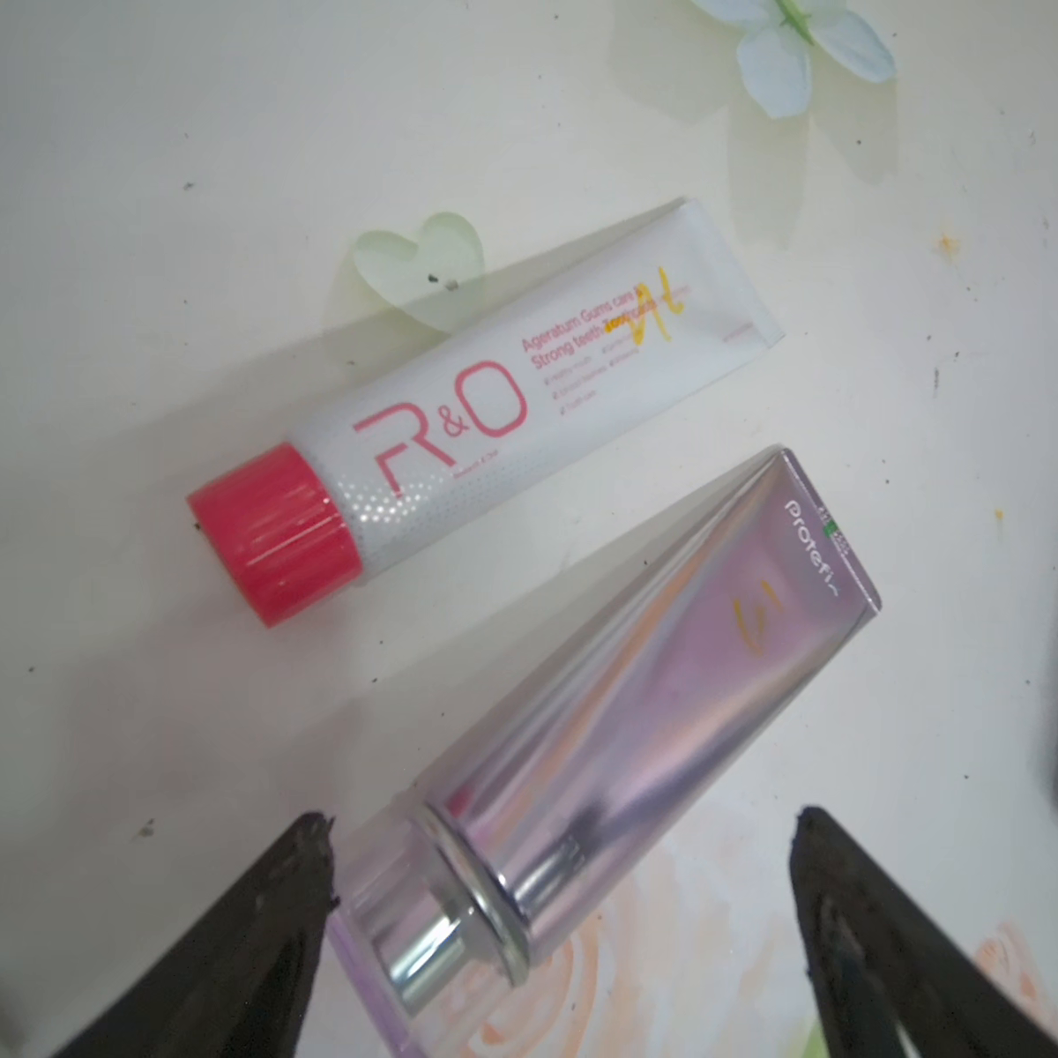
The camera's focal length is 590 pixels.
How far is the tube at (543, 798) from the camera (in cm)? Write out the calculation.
Physical size: about 15.3 cm
Opposite edges: (358, 992), (824, 507)
Size in the image = sqrt((824 - 358)^2 + (992 - 507)^2) = 673 px
Distance from the camera = focal length * physical size / size in the image = 590 * 15.3 / 673 = 13.4 cm
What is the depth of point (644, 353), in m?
0.150
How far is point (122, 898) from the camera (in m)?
0.106
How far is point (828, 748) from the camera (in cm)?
16.4
